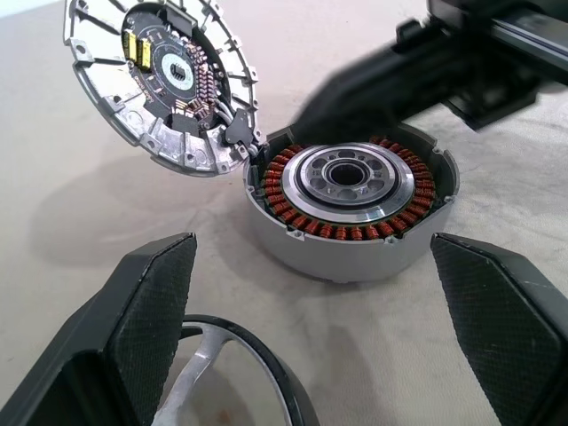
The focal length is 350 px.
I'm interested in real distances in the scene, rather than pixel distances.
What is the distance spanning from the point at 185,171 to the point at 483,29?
11.9 cm

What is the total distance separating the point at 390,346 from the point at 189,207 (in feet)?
0.414

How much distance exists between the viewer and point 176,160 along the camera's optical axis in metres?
0.139

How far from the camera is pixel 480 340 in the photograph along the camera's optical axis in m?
0.078

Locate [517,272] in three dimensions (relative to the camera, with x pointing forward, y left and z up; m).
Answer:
(0.070, -0.047, -0.012)

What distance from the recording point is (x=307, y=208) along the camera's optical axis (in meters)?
0.153

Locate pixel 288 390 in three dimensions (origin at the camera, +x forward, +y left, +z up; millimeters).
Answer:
(97, -1, -49)

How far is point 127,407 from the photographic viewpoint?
2.40 inches

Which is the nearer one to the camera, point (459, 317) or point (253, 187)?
point (459, 317)

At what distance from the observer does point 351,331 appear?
13.8 centimetres

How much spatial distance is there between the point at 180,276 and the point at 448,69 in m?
0.116

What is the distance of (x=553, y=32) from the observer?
0.104m

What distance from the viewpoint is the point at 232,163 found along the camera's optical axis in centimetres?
16.2

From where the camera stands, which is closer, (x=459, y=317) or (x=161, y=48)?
(x=459, y=317)

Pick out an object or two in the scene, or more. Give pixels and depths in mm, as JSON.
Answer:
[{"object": "spoked rotor", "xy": [201, 357], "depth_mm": 129}, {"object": "motor housing", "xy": [351, 209], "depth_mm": 151}, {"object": "lid", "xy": [154, 80], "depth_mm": 143}]

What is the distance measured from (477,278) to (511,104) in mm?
98

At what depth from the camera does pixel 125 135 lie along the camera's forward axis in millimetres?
124

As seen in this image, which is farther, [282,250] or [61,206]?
[61,206]
